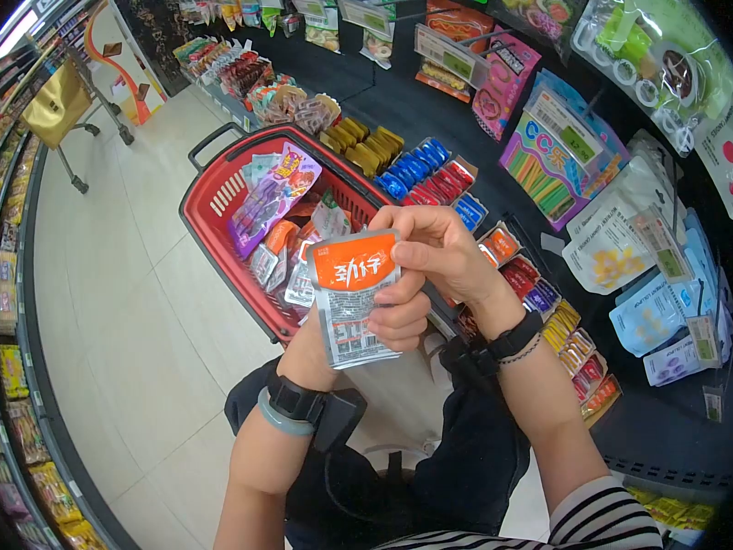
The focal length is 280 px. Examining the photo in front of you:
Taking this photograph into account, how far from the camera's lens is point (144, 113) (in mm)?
974

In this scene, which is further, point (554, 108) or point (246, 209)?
point (246, 209)

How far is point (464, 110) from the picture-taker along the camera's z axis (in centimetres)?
73.6

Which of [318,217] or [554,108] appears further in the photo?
[318,217]

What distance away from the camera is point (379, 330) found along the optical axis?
230 millimetres

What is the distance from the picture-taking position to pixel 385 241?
0.666 ft

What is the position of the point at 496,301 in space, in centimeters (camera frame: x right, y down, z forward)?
(12.3, 2.5, 24.7)

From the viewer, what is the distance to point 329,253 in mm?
197

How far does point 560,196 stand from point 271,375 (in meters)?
0.507

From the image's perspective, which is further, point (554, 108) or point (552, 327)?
point (552, 327)

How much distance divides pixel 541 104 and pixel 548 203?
0.267 metres

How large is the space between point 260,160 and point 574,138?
0.631 metres

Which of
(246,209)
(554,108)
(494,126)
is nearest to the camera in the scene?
(554,108)

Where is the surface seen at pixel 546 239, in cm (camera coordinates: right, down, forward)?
(50.9, -9.9, 67.6)

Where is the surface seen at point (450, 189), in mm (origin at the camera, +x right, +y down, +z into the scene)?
(186, -189, 586)

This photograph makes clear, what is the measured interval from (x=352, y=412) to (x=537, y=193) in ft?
1.521

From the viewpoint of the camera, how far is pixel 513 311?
24.7cm

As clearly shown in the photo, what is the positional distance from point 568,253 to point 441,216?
30.2cm

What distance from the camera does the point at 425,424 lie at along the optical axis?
2.401 feet

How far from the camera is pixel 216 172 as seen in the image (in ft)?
1.793

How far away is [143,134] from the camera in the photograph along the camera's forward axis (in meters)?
0.999

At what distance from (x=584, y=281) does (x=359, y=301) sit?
38.2 cm

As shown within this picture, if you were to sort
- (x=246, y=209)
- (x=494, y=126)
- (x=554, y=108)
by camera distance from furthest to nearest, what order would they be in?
(x=246, y=209), (x=494, y=126), (x=554, y=108)
